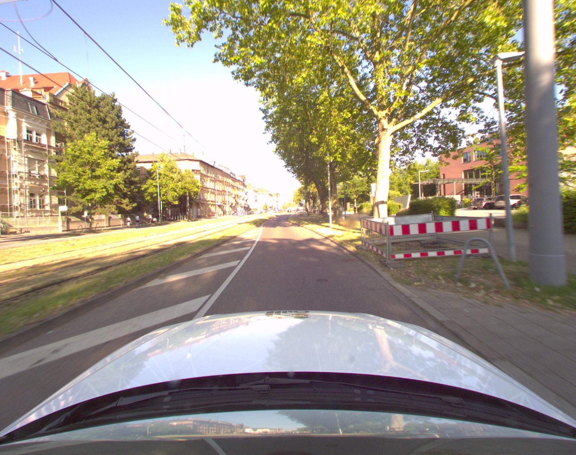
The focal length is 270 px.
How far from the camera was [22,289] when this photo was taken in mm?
5927

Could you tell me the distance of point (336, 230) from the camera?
1748 cm

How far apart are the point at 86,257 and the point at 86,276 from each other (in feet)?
12.9

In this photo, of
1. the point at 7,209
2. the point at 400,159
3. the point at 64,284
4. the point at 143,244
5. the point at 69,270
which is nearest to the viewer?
the point at 64,284

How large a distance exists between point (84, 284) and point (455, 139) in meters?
18.2

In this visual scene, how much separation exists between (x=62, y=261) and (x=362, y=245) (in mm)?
10691

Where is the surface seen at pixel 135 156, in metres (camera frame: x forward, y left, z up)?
(42.78, 24.98, 11.50)

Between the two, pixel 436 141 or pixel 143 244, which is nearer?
pixel 143 244

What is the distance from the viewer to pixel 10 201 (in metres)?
32.9

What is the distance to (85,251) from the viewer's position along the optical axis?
12314 millimetres

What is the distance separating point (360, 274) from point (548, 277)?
3225 mm

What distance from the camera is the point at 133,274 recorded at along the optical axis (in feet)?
21.4

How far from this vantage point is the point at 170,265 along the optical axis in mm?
7389

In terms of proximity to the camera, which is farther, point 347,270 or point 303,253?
point 303,253

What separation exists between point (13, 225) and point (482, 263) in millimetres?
45159

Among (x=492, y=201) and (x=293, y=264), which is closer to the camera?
(x=293, y=264)

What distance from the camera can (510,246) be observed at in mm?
5949

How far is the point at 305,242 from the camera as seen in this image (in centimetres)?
1333

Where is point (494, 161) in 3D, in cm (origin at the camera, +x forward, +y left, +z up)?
(3781, -2930, 928)

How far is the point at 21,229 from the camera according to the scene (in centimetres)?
3097

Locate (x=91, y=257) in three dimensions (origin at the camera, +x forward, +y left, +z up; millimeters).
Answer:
(10210, 7501, -1100)

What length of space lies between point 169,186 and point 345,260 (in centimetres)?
4219

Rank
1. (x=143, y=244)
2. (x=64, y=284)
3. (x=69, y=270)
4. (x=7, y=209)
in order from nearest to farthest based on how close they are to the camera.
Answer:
(x=64, y=284), (x=69, y=270), (x=143, y=244), (x=7, y=209)
